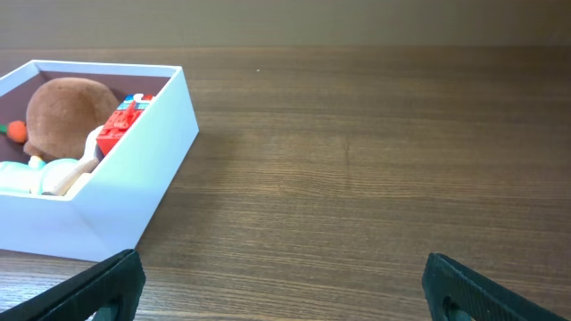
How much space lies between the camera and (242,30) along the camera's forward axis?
1.877 feet

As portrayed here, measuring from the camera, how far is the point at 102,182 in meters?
0.214

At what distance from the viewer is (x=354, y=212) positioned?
28.6 cm

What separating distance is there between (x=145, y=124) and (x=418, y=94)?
38.5 cm

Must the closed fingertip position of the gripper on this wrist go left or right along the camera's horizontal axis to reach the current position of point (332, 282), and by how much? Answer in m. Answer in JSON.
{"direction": "right", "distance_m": 0.041}

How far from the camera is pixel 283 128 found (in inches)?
15.23

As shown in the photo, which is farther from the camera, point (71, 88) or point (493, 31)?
point (493, 31)

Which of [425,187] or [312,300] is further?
[425,187]

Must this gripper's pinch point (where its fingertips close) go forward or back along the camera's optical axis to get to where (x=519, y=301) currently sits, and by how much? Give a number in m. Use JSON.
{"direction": "back", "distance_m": 0.032}

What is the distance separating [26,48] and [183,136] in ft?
1.781

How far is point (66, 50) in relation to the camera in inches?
23.36

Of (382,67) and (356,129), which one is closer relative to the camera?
(356,129)

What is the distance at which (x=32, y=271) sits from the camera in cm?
24.7

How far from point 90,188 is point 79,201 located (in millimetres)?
11

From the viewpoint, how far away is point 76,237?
0.740 ft

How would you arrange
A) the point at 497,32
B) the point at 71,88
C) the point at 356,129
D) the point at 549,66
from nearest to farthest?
the point at 71,88
the point at 356,129
the point at 549,66
the point at 497,32

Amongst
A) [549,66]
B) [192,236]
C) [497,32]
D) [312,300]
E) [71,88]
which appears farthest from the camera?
[497,32]

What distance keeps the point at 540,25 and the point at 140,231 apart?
0.741 meters

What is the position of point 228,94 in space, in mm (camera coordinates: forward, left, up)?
(455, 85, 103)

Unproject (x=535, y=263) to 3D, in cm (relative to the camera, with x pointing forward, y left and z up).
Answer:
(24.5, -21.6, -8.9)

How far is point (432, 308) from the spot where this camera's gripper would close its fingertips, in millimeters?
49

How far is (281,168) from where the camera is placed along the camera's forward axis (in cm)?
33.3

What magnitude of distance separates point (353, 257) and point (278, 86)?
30.5cm

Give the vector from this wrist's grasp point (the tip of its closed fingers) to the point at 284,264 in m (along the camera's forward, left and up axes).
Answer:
(0.154, -0.001, -0.055)

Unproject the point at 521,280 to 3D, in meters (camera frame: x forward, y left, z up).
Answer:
(0.235, -0.195, -0.099)

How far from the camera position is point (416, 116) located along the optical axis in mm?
402

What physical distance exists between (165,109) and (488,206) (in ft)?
1.117
